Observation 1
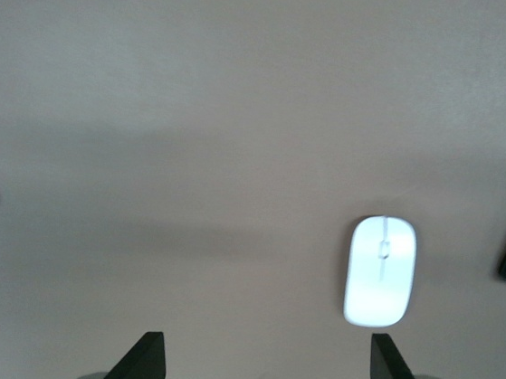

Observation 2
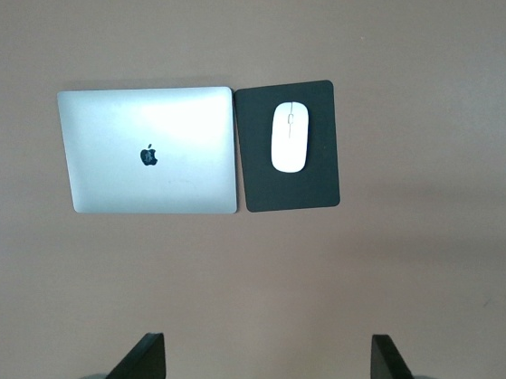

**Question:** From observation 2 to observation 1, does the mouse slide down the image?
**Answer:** yes

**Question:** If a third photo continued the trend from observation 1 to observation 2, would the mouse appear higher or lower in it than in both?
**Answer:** higher

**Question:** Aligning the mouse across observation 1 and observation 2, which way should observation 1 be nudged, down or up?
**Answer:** up

